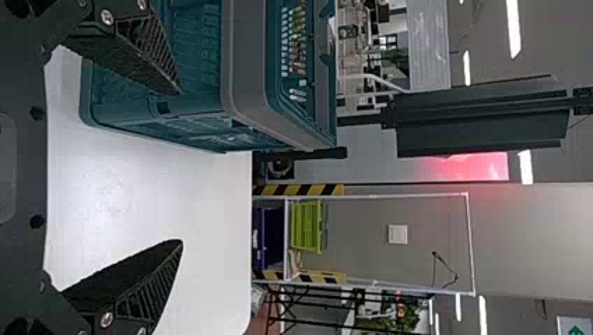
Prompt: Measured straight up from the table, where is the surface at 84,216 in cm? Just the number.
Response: 0.0

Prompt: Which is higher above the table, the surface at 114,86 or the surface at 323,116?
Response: surface at 323,116

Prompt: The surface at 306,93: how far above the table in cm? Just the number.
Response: 18.9

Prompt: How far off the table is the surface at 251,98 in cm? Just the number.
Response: 22.2

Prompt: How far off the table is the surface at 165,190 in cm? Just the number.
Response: 0.0

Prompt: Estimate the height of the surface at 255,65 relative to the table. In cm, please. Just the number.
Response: 22.8

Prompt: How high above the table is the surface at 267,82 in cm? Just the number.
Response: 23.8

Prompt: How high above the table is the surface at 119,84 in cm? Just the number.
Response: 5.0

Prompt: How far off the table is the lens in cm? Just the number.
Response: 35.3

